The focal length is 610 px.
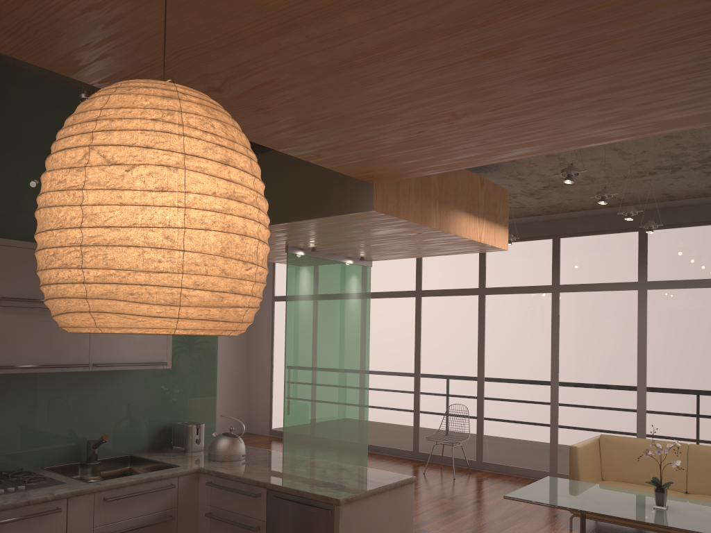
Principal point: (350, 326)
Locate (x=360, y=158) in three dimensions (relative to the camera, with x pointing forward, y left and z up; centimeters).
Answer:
(351, -5, 96)

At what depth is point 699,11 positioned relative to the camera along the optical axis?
189 cm

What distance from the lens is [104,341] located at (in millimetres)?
3847

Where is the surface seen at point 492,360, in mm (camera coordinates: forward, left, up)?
(8277, -1912, -467)

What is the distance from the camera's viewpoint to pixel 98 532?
3.48m

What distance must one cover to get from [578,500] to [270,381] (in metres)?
7.01

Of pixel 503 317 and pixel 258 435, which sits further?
pixel 258 435

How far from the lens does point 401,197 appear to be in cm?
436

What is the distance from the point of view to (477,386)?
331 inches

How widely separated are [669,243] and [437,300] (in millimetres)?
3082

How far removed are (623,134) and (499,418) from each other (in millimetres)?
5637

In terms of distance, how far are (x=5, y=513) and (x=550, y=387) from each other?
6334mm

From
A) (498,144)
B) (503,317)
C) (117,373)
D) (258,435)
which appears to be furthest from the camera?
(258,435)

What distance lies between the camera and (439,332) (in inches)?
346

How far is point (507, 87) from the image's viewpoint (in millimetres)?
2491

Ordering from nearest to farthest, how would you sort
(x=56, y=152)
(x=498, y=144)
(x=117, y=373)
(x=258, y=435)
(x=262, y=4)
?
1. (x=56, y=152)
2. (x=262, y=4)
3. (x=498, y=144)
4. (x=117, y=373)
5. (x=258, y=435)

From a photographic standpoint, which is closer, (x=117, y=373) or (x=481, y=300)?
(x=117, y=373)

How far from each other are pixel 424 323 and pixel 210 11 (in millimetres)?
7237

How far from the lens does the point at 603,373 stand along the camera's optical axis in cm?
738

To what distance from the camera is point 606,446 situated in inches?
243

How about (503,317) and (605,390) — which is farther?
(503,317)

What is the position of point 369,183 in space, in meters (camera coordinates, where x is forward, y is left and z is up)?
(4.12, -0.12, 0.96)

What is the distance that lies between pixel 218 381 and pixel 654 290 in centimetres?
703
